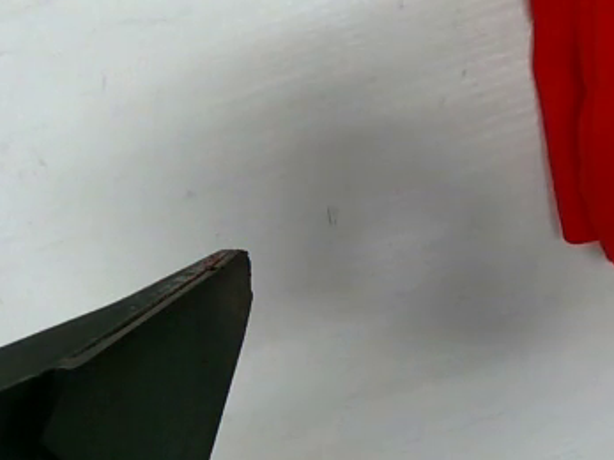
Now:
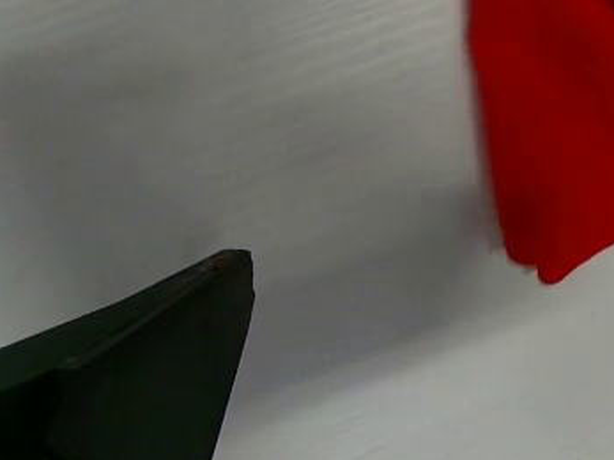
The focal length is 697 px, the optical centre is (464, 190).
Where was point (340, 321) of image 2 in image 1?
[440, 284]
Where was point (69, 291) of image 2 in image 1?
[256, 236]
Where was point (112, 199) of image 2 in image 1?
[285, 173]
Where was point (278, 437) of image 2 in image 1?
[394, 377]
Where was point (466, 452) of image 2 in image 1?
[552, 425]
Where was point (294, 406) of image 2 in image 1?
[406, 352]
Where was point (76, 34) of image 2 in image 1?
[269, 64]
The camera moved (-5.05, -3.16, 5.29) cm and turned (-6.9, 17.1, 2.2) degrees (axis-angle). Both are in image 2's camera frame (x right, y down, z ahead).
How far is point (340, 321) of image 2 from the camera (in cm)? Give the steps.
In image 1: (440, 284)
Lens distortion: small
With the camera's turn undone = (440, 284) rotated by (6.9, -17.1, -2.2) degrees = (226, 207)
Parallax in x = 226 - 340 = -114 px
Pixels from centre = 226 - 464 = -238 px
Depth = (focal length · move right - pixels from centre · move ahead) / parallax = (697 · (-5.05) - (-238) · 5.29) / (-114) = (-3519.85 - (-1259.02)) / (-114) = -2260.83 / (-114) = 19.8 cm
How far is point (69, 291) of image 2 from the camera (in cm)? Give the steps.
In image 1: (256, 236)
Lens distortion: small
With the camera's turn undone = (256, 236) rotated by (6.9, -17.1, -2.2) degrees = (0, 165)
Parallax in y = 165 - 291 = -126 px
Pixels from centre = 165 - 190 = -25 px
Depth = (focal length · move down - pixels from centre · move ahead) / parallax = (697 · (-3.16) - (-25) · 5.29) / (-126) = (-2202.52 - (-132.25)) / (-126) = -2070.27 / (-126) = 16.4 cm
